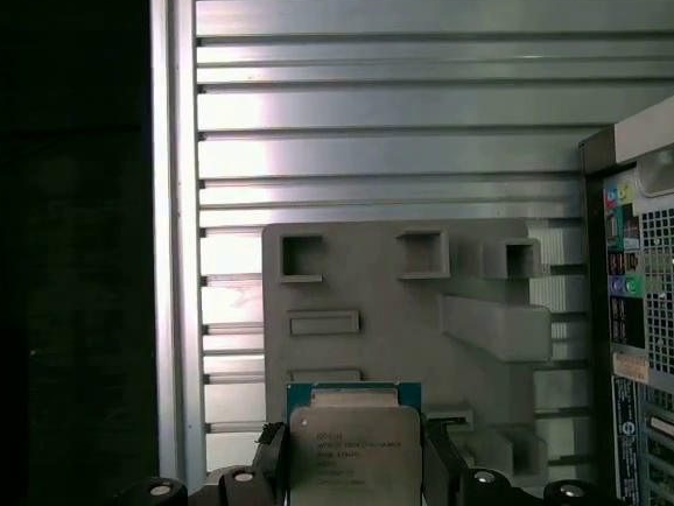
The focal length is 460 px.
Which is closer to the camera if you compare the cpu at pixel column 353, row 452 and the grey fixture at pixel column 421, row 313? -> cpu
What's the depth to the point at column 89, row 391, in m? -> 1.17
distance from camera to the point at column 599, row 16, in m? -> 0.40
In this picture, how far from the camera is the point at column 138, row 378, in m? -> 1.18
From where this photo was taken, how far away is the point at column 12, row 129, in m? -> 1.19
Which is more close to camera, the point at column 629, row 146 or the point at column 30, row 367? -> point at column 629, row 146
